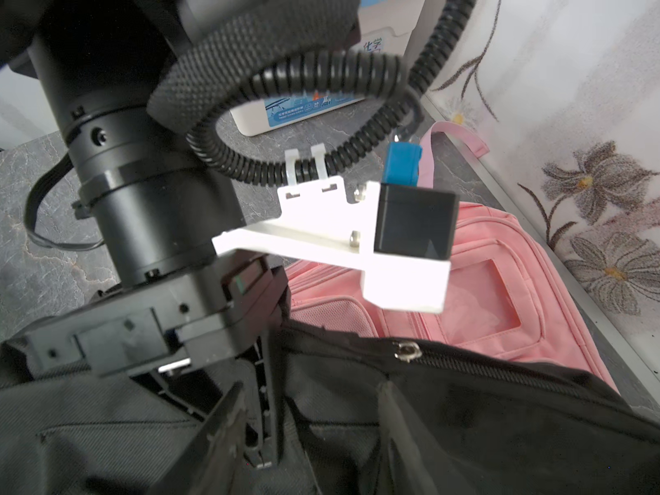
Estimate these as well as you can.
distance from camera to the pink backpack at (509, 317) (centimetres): 27.9
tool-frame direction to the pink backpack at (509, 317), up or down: down
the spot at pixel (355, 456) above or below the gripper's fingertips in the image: below
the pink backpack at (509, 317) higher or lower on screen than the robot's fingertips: higher
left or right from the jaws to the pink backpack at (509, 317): right
